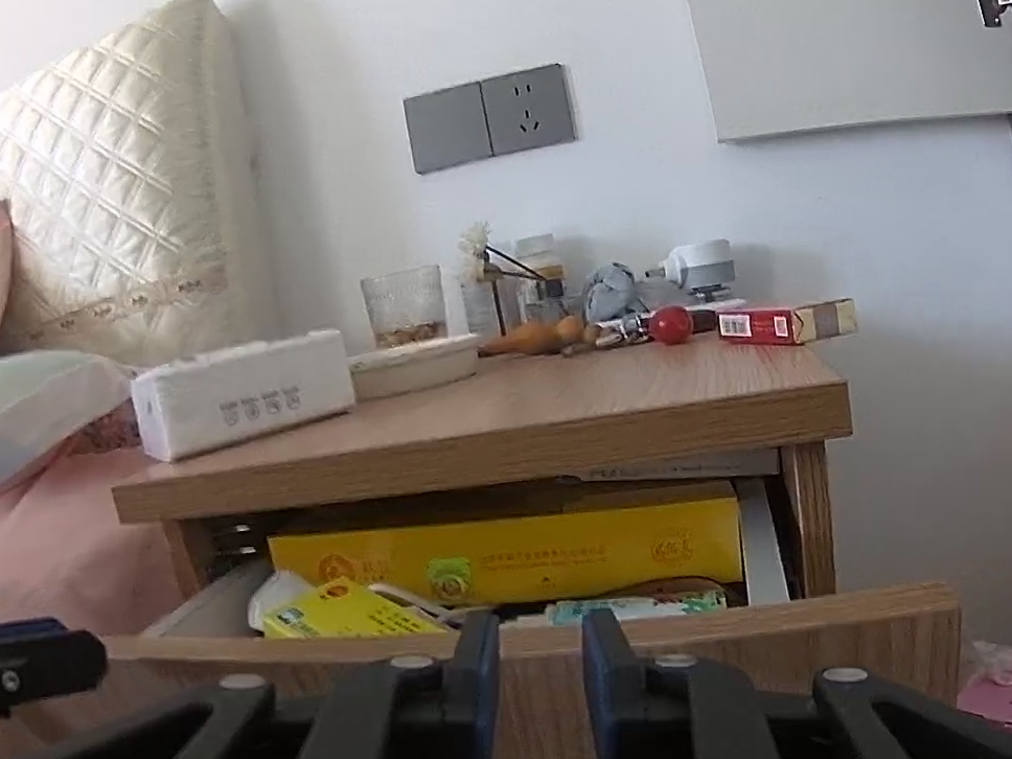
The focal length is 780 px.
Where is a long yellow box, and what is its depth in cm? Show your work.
Location: (519, 543)
Opposite edges: (273, 562), (739, 528)
Apparent span = sqrt((739 - 273)^2 + (562 - 528)^2) = 467 px
Actual span ≈ 27.3 cm
Distance from the camera = focal length * actual span / apparent span = 780 * 27.3 / 467 = 45.6 cm
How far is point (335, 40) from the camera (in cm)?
77.5
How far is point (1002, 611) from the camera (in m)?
0.786
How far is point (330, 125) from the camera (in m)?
0.799
